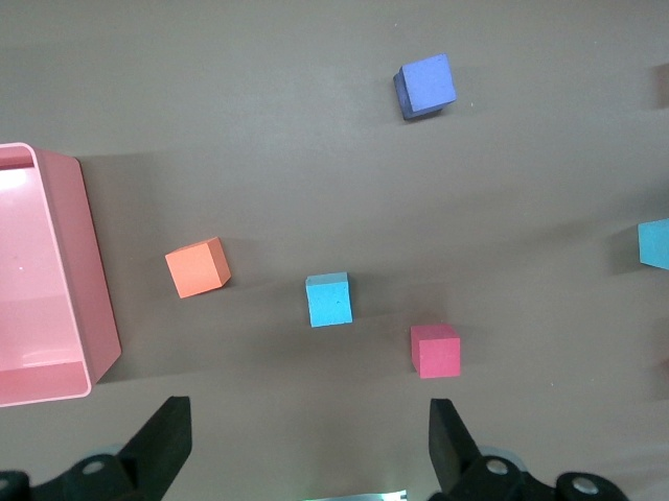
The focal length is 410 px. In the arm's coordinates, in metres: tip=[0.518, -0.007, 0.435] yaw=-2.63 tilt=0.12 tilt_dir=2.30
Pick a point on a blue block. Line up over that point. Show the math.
Blue block: at (328, 299)
Going straight down, the gripper lands at: (322, 236)
Error right in the picture ≈ 0.006 m
Error up in the picture ≈ -0.075 m
Picture right, in the arm's axes = (cos(yaw), sin(yaw)) = (cos(-2.63), sin(-2.63)) = (-0.872, -0.490)
Picture up, in the arm's axes = (-sin(yaw), cos(yaw)) = (0.490, -0.872)
Move = error right * picture right + error up * picture up = 0.006 * (-0.872, -0.490) + (-0.075) * (0.490, -0.872) = (-0.042, 0.062) m
Goal = tip + move = (0.518, -0.007) + (-0.042, 0.062) = (0.476, 0.055) m
Length of the move = sqrt((-0.042)^2 + 0.062^2) = 0.075 m
Lined up before the move (within 0.02 m)? 0.075 >= 0.02, so no
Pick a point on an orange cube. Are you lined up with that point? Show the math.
Orange cube: at (195, 266)
Going straight down, the gripper lands at: (322, 236)
Error right in the picture ≈ -0.169 m
Error up in the picture ≈ -0.025 m
Picture right, in the arm's axes = (cos(yaw), sin(yaw)) = (cos(-2.63), sin(-2.63)) = (-0.872, -0.490)
Picture up, in the arm's axes = (-sin(yaw), cos(yaw)) = (0.490, -0.872)
Move = error right * picture right + error up * picture up = -0.169 * (-0.872, -0.490) + (-0.025) * (0.490, -0.872) = (0.135, 0.105) m
Goal = tip + move = (0.518, -0.007) + (0.135, 0.105) = (0.653, 0.098) m
Length of the move = sqrt(0.135^2 + 0.105^2) = 0.171 m
Lined up (within 0.02 m)? 0.171 >= 0.02, so no
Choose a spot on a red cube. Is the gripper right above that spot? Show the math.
Red cube: at (435, 349)
Going straight down, the gripper lands at: (322, 236)
Error right in the picture ≈ 0.155 m
Error up in the picture ≈ -0.156 m
Picture right, in the arm's axes = (cos(yaw), sin(yaw)) = (cos(-2.63), sin(-2.63)) = (-0.872, -0.490)
Picture up, in the arm's axes = (-sin(yaw), cos(yaw)) = (0.490, -0.872)
Move = error right * picture right + error up * picture up = 0.155 * (-0.872, -0.490) + (-0.156) * (0.490, -0.872) = (-0.212, 0.060) m
Goal = tip + move = (0.518, -0.007) + (-0.212, 0.060) = (0.306, 0.053) m
Length of the move = sqrt((-0.212)^2 + 0.060^2) = 0.220 m
Lined up (within 0.02 m)? 0.220 >= 0.02, so no
